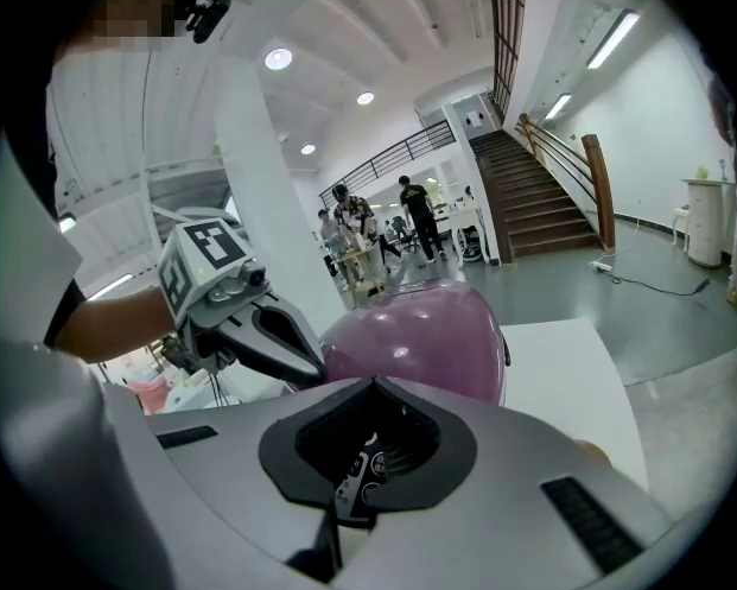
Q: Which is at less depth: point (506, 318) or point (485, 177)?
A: Point (506, 318)
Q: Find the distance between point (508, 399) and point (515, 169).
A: 13.9 ft
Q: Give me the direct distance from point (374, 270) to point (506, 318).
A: 5.2 ft
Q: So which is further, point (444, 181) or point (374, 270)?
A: Point (444, 181)
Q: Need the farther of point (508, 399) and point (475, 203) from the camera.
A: Point (475, 203)
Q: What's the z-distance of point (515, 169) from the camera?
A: 7.8 ft
